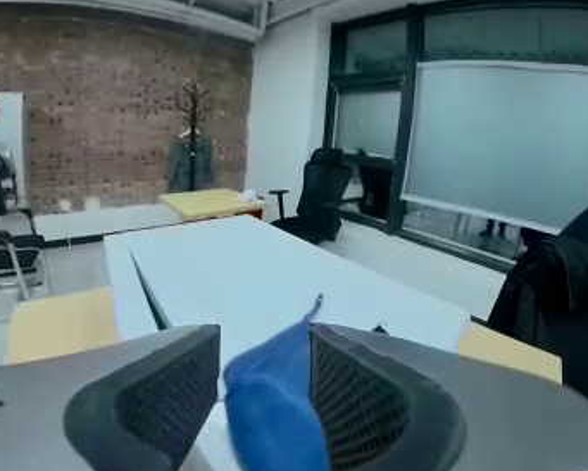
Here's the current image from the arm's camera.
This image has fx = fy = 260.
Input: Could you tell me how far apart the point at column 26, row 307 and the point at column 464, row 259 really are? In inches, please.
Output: 107.0 in
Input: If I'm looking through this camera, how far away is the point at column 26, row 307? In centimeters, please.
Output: 47.1 cm
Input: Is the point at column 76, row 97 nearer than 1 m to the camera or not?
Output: no
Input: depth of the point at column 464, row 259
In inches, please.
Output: 83.7 in
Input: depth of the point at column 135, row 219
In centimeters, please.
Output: 267.2 cm
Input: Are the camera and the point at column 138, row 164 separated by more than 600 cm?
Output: no
